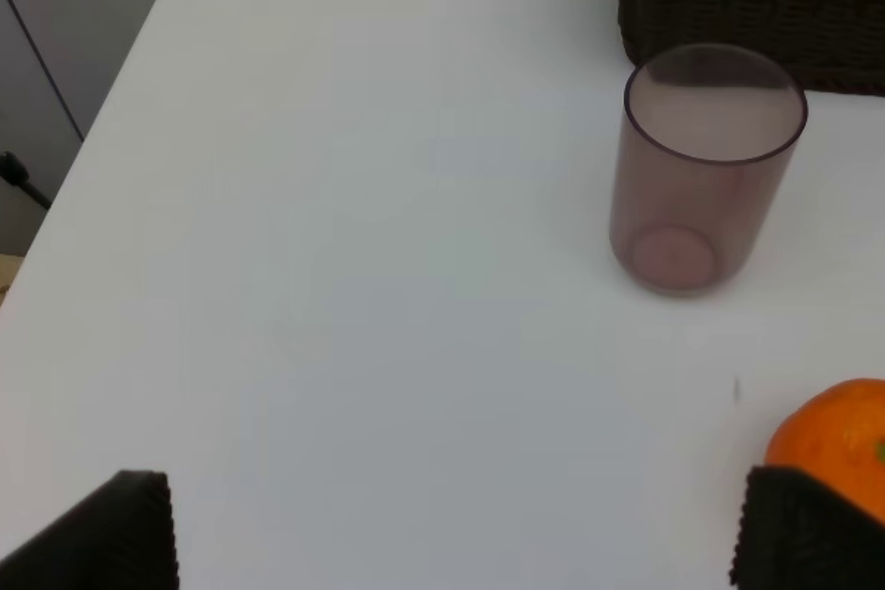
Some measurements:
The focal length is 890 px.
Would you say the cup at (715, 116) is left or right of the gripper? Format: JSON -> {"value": "right"}
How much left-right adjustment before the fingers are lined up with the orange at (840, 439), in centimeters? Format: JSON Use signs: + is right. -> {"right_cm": 12.7}
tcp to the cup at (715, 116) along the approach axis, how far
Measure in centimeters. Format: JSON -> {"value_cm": 25.9}
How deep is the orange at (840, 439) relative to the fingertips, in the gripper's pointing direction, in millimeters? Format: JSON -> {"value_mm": 142}
